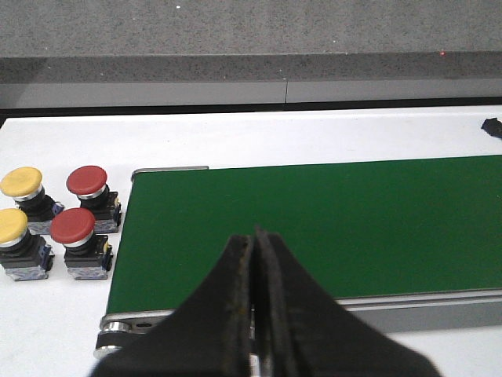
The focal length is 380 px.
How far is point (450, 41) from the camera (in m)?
0.535
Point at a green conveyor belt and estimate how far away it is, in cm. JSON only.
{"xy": [380, 228], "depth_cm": 34.6}
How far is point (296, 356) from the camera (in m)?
0.059
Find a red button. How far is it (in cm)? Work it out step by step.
Location: (88, 180)
Edges: (67, 180), (106, 180)
Apparent span = 106 − 67 = 39 px
Real span ≈ 3.7 cm
Distance from the camera = focal length × real span / apparent span = 380 × 3.7 / 39 = 36.1 cm
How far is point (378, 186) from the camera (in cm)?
38.1
